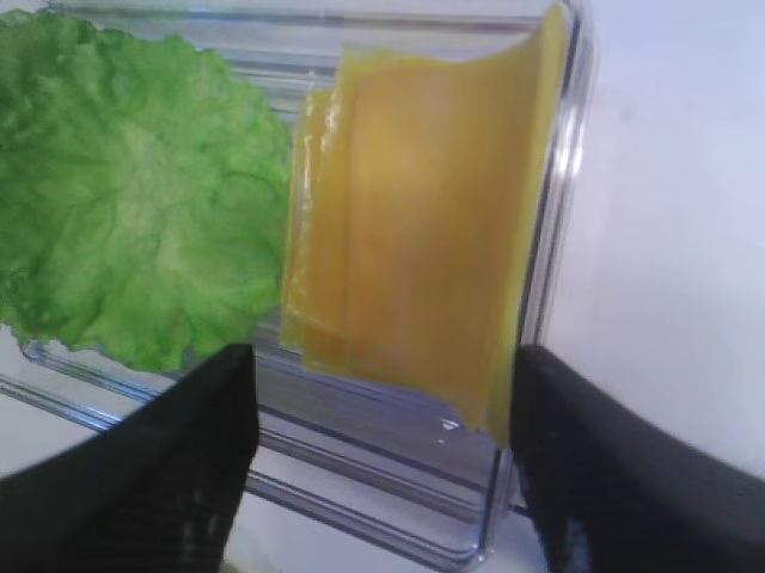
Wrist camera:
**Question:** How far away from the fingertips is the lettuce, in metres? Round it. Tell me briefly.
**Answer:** 0.14m.

